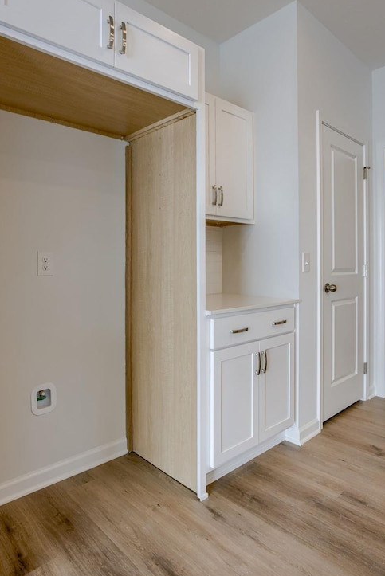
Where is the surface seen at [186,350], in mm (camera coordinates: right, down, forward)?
(-32, 309, 1933)

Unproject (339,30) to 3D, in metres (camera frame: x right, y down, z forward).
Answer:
(1.05, -1.84, 2.59)

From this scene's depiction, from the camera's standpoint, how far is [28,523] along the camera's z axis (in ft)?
5.77

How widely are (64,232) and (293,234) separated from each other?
1.37 metres

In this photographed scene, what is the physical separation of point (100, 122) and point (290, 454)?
2.21 meters

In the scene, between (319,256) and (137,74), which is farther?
(319,256)

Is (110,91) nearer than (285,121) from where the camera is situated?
Yes

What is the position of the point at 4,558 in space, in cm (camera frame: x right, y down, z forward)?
(-73, 104, 156)

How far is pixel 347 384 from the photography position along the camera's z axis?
2.99m

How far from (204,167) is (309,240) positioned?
102 cm

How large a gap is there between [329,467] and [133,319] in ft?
4.54

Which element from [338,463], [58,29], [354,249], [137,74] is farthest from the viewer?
[354,249]

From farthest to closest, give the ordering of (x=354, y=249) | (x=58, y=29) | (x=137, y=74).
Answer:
(x=354, y=249) > (x=137, y=74) > (x=58, y=29)

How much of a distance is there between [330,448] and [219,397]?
0.96 metres

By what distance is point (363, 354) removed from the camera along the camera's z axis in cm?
319

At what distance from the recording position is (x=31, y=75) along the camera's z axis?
4.75ft

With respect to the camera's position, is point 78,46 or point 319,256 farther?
point 319,256

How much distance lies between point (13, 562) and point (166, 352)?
1.04 meters

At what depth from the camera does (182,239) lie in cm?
192

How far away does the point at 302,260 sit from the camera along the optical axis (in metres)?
2.40

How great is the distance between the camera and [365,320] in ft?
10.4

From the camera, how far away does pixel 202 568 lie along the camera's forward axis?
1.51m

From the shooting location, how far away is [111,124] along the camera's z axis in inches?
79.6
